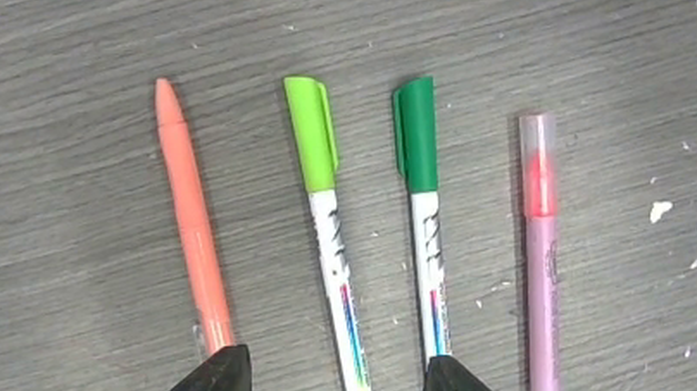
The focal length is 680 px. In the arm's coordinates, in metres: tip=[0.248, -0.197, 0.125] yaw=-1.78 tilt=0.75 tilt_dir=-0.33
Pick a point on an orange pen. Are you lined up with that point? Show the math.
Orange pen: pixel (192, 216)
Going straight down, the gripper lands at: (299, 283)
Offset right in the image ~ -0.039 m
Offset up in the image ~ 0.025 m
Image right, in the arm's axes = (cos(yaw), sin(yaw)) = (cos(-1.78), sin(-1.78)) = (-0.208, -0.978)
Image up, in the arm's axes = (-sin(yaw), cos(yaw)) = (0.978, -0.208)
Move = offset right * image right + offset up * image up = -0.039 * (-0.208, -0.978) + 0.025 * (0.978, -0.208) = (0.033, 0.033) m
New position = tip + move = (0.248, -0.197) + (0.033, 0.033) = (0.281, -0.164) m
Length of the move = sqrt(0.033**2 + 0.033**2) = 0.047 m
Lined up (within 0.02 m)? 0.047 >= 0.02, so no
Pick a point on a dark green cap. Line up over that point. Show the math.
Dark green cap: pixel (414, 100)
Going straight down, the gripper lands at: (299, 283)
Offset right in the image ~ 0.041 m
Offset up in the image ~ 0.068 m
Image right, in the arm's axes = (cos(yaw), sin(yaw)) = (cos(-1.78), sin(-1.78)) = (-0.208, -0.978)
Image up, in the arm's axes = (-sin(yaw), cos(yaw)) = (0.978, -0.208)
Move = offset right * image right + offset up * image up = 0.041 * (-0.208, -0.978) + 0.068 * (0.978, -0.208) = (0.058, -0.054) m
New position = tip + move = (0.248, -0.197) + (0.058, -0.054) = (0.306, -0.251) m
Length of the move = sqrt(0.058**2 + (-0.054)**2) = 0.079 m
Lined up before the move (within 0.02 m)? 0.079 >= 0.02, so no
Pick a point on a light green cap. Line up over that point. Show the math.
Light green cap: pixel (307, 97)
Going straight down, the gripper lands at: (299, 283)
Offset right in the image ~ 0.002 m
Offset up in the image ~ 0.068 m
Image right, in the arm's axes = (cos(yaw), sin(yaw)) = (cos(-1.78), sin(-1.78)) = (-0.208, -0.978)
Image up, in the arm's axes = (-sin(yaw), cos(yaw)) = (0.978, -0.208)
Move = offset right * image right + offset up * image up = 0.002 * (-0.208, -0.978) + 0.068 * (0.978, -0.208) = (0.066, -0.016) m
New position = tip + move = (0.248, -0.197) + (0.066, -0.016) = (0.314, -0.213) m
Length of the move = sqrt(0.066**2 + (-0.016)**2) = 0.068 m
Lined up before the move (within 0.02 m)? 0.068 >= 0.02, so no
